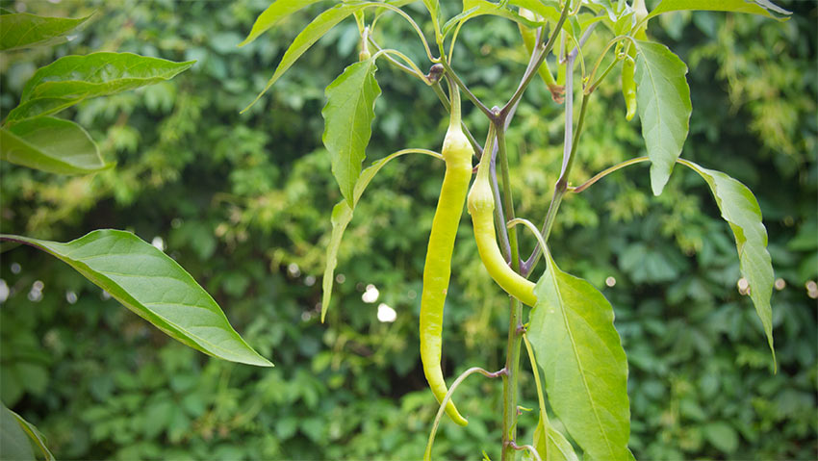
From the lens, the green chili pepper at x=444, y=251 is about 348 millimetres away.
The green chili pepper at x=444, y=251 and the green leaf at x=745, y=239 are 140 millimetres apart.
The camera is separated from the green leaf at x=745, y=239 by 363 millimetres.
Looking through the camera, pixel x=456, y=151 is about 340 millimetres away.
